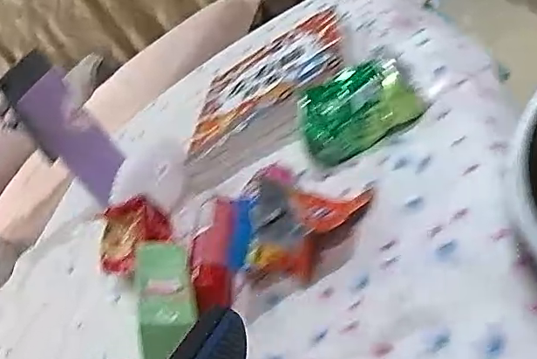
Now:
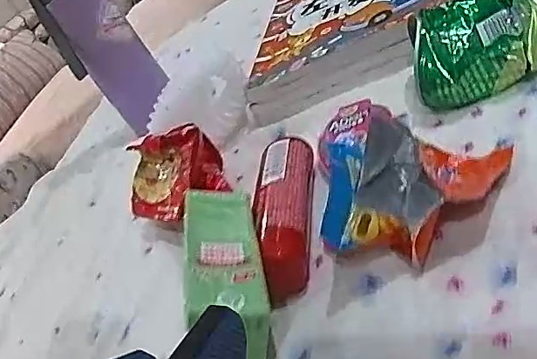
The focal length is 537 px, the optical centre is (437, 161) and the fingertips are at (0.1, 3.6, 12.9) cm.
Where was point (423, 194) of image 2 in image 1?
[304, 230]
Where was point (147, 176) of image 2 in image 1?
[111, 239]
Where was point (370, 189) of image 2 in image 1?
[267, 230]
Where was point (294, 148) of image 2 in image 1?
[219, 205]
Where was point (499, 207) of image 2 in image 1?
[362, 234]
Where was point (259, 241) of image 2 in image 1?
[193, 276]
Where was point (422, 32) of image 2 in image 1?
[305, 107]
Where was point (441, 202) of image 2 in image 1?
[308, 233]
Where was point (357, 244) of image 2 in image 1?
[256, 270]
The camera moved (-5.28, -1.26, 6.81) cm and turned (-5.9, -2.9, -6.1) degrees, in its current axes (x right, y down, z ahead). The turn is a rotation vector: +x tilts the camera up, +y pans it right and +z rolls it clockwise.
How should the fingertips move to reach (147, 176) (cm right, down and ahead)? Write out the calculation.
Same point in image 1: (111, 239)
Lens distortion: too large to triangulate
Depth by eye ≈ 30.2 cm
Right of the camera ≈ -18.2 cm
Down from the camera ≈ 0.9 cm
Offset = (right, down, depth) - fingertips = (-18.2, 0.9, 30.2) - (0.1, 3.6, 12.9) = (-18.3, -2.7, 17.3) cm
Between the fingers? no
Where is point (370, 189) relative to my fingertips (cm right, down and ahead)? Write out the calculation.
Same point in image 1: (267, 230)
Lens distortion: too large to triangulate
Depth by eye ≈ 20.9 cm
Right of the camera = (x - centre x) * depth / focal length = (370 - 437) * 20.9 / 537 = -2.6 cm
Down from the camera = (y - centre y) * depth / focal length = (189 - 161) * 20.9 / 537 = 1.1 cm
Offset = (right, down, depth) - fingertips = (-2.6, 1.1, 20.9) - (0.1, 3.6, 12.9) = (-2.7, -2.5, 8.0) cm
Between the fingers? no
